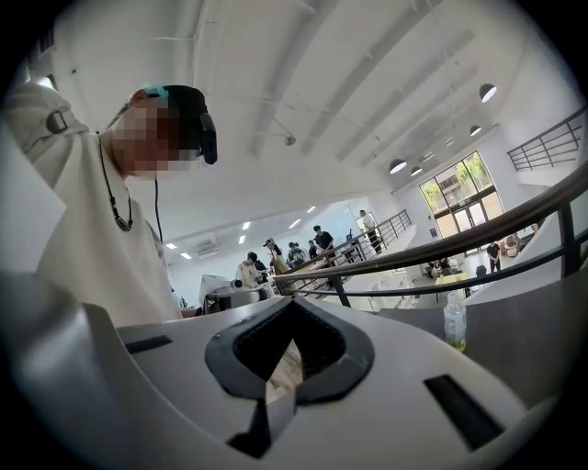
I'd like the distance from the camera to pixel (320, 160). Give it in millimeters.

Pixel (320, 160) sits about 3959 mm away.

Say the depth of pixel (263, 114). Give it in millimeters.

It's 2016 mm away.

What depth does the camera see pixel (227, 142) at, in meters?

Approximately 2.243 m.

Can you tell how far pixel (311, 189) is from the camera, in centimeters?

Its depth is about 343.7 cm.

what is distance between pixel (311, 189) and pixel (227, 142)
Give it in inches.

Roughly 86.2 in in a straight line.

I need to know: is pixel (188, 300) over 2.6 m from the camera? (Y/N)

Y

